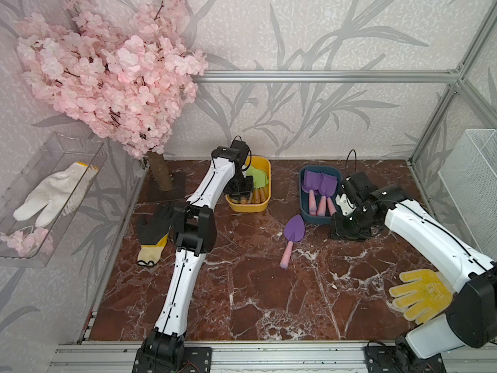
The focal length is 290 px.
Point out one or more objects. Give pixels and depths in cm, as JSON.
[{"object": "black and yellow glove", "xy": [149, 214], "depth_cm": 105.7}]
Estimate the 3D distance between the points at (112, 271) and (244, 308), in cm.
44.7
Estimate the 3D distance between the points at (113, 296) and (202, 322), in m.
0.291
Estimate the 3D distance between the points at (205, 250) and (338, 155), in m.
0.801
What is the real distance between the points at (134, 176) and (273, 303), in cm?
80.1
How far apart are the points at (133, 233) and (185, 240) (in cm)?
41.3
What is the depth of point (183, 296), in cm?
67.5
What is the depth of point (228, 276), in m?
0.905
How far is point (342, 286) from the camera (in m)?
0.886
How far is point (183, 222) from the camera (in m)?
0.681
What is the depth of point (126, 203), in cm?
114.9
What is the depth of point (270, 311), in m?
0.841
